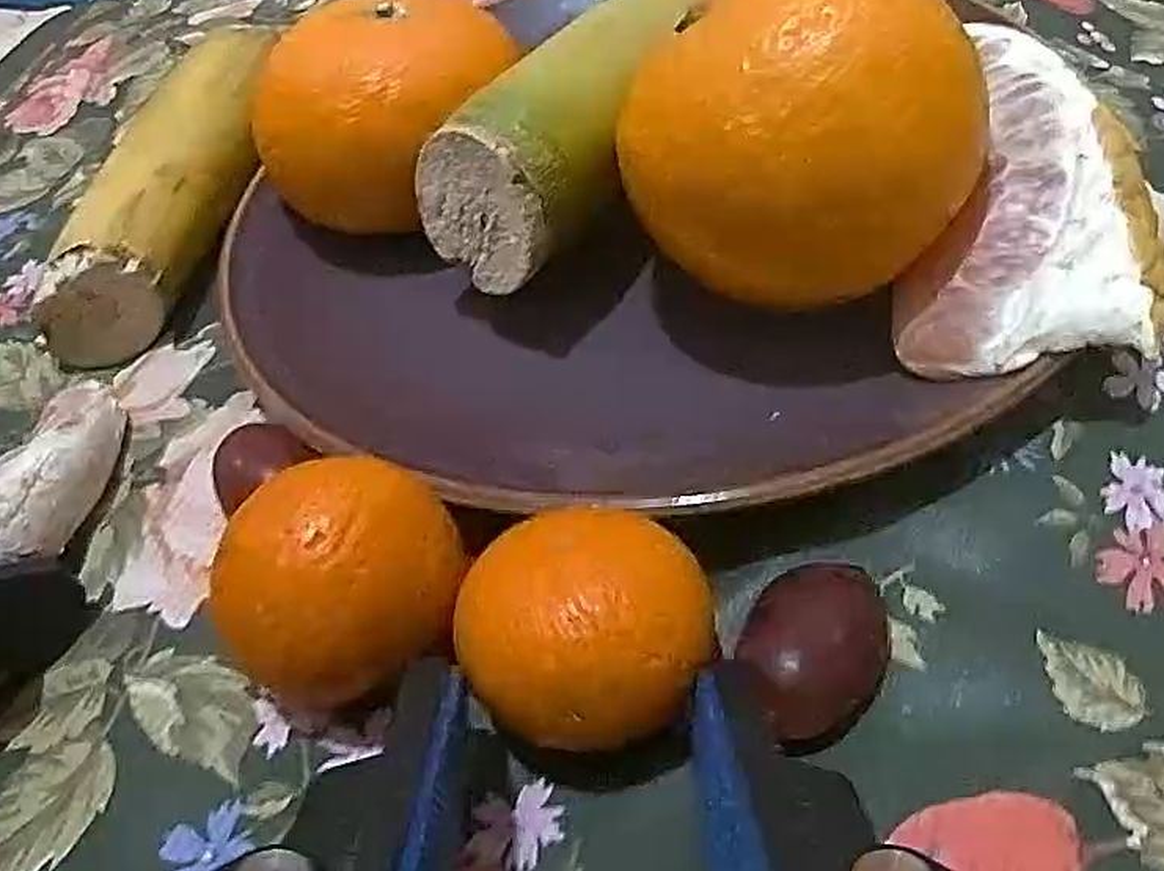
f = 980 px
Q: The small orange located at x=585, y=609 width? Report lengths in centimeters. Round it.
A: 3 cm.
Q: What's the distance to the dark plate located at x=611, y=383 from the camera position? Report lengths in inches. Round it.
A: 7 in.
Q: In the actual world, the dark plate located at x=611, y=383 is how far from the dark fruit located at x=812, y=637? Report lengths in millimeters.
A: 71 mm.
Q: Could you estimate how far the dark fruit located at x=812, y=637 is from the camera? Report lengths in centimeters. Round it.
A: 12 cm.
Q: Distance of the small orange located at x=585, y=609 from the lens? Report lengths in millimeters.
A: 112 mm.
